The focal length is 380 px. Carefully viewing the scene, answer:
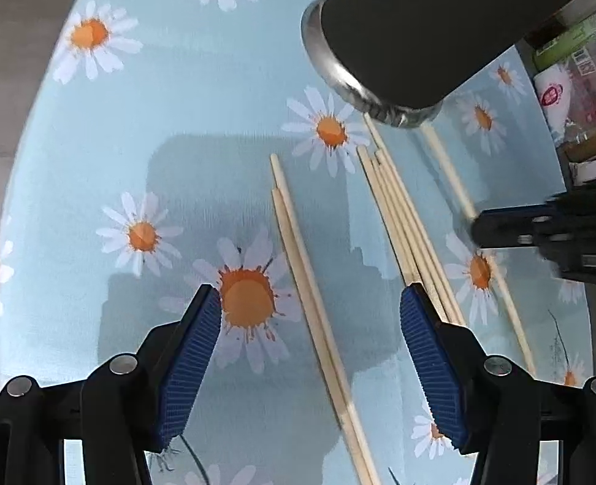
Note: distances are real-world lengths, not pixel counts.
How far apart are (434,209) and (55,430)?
0.731ft

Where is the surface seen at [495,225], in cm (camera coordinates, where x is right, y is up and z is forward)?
(11.0, 0.7, 19.1)

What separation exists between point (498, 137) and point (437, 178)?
10.2cm

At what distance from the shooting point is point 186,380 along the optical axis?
0.295 feet

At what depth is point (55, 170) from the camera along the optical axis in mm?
143

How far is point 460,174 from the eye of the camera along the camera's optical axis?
0.806 ft

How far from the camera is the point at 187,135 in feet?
0.565

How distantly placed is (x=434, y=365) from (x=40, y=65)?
53.60 inches

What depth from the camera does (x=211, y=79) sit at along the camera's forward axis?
0.605 ft

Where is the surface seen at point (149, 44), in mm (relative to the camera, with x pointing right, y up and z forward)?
(-82, 104, 173)

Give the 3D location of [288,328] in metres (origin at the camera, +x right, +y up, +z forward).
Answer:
(-0.004, -0.040, 0.171)

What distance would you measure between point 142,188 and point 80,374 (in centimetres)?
8.6

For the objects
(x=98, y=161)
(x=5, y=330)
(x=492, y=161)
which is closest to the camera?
(x=5, y=330)

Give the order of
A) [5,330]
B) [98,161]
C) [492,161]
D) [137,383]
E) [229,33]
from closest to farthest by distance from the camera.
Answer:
1. [137,383]
2. [5,330]
3. [98,161]
4. [229,33]
5. [492,161]

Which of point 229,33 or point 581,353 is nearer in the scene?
point 229,33

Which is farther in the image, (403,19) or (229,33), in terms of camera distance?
(229,33)

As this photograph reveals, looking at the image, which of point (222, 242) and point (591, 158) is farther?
point (591, 158)

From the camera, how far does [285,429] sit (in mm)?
159

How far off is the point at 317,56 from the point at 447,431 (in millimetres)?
212

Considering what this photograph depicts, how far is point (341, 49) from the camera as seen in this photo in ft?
0.668

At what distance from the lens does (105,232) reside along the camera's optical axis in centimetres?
14.8

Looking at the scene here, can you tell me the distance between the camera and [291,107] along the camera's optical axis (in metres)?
0.200

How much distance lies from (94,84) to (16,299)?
0.356 feet
